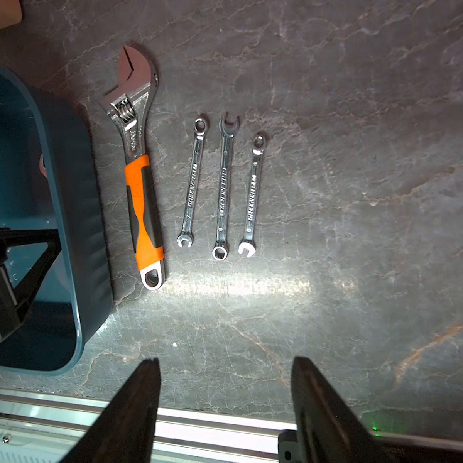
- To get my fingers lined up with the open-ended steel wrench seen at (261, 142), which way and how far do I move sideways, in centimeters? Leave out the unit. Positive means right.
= 3
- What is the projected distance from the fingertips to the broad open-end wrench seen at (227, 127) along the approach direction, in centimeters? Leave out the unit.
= 17
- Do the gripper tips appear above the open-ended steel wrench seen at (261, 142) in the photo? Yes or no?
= no
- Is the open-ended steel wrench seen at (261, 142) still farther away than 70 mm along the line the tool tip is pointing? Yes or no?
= yes
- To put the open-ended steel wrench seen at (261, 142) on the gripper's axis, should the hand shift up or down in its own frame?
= up
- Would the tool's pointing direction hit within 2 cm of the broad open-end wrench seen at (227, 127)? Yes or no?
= no
